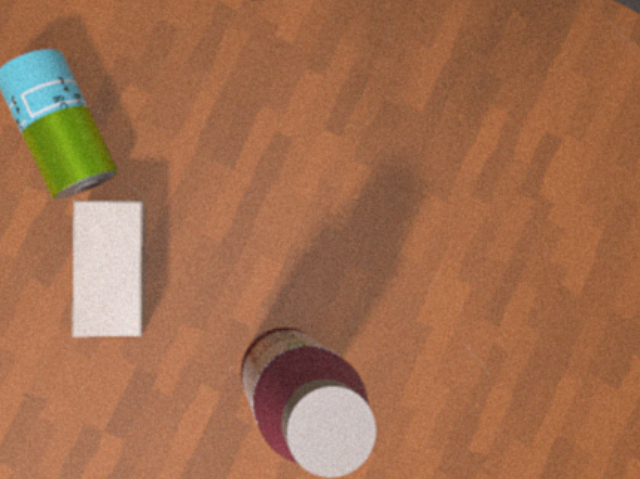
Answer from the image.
distance from camera to the battery at (55, 122) ... 265 mm
d(the battery at (55, 122), the block at (109, 268)) ... 69 mm
the spot at (128, 362) camera range ... 299 mm
the block at (109, 268) camera depth ... 271 mm
